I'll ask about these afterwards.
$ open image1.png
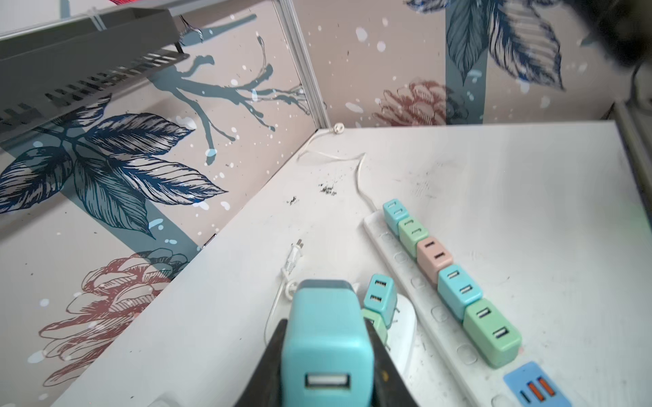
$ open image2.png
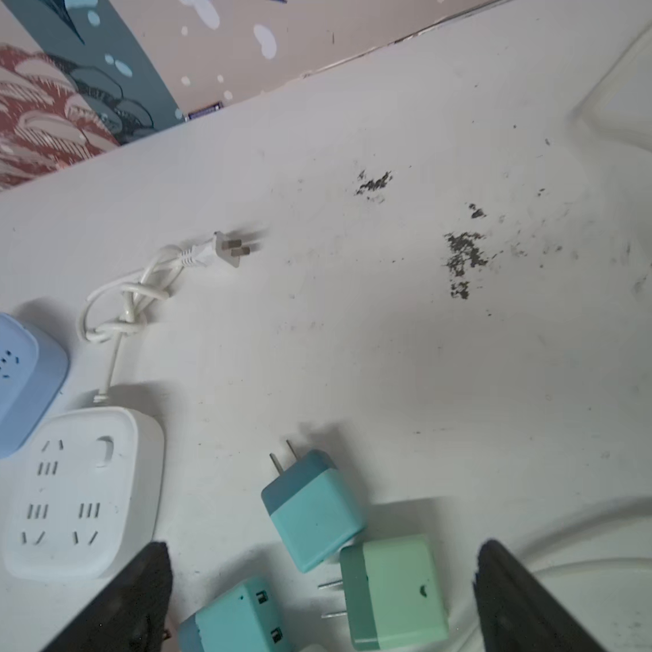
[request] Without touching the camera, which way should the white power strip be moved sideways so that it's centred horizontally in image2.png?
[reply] right
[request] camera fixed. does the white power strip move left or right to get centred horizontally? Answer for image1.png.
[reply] left
